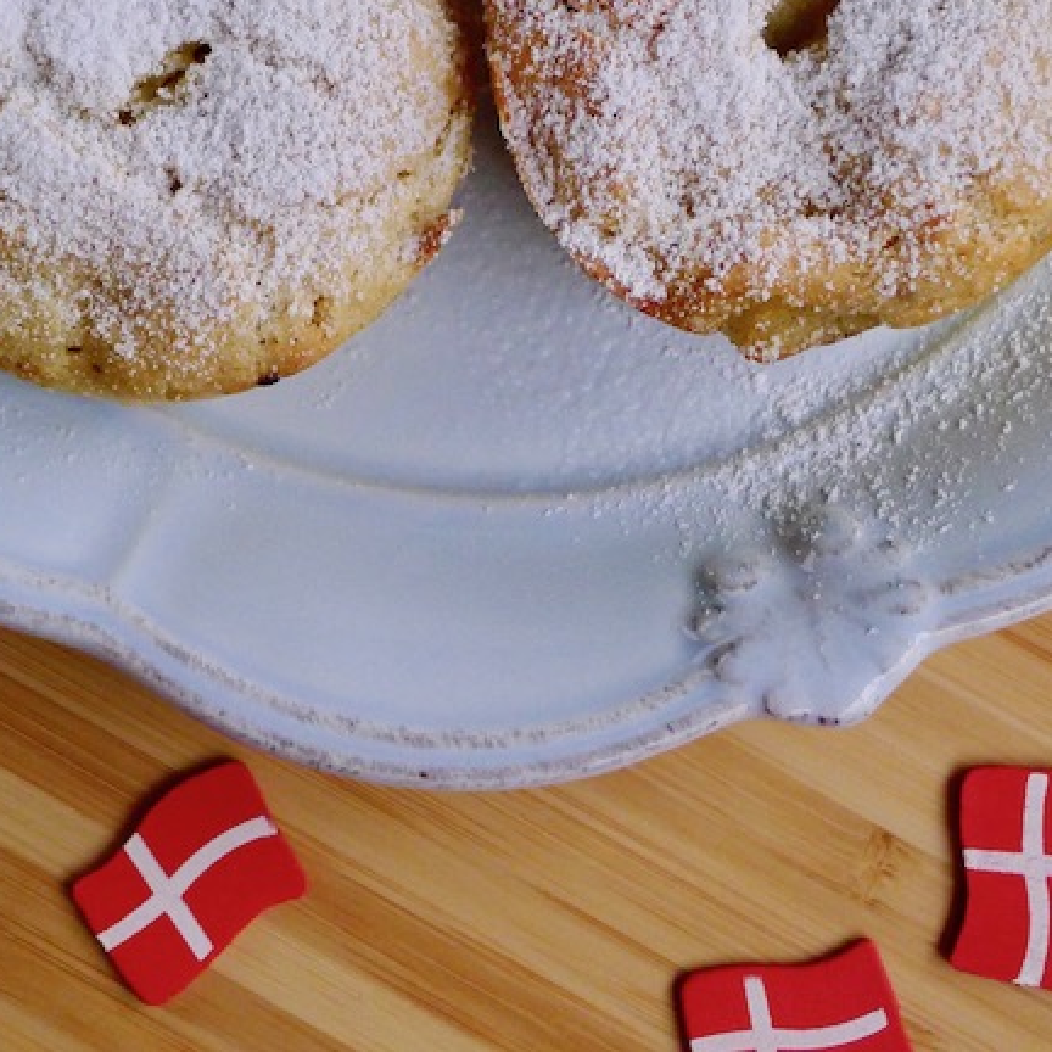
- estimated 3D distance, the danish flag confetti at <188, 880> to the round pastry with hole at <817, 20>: 5.5 inches.
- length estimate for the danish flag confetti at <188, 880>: 1.2 inches.
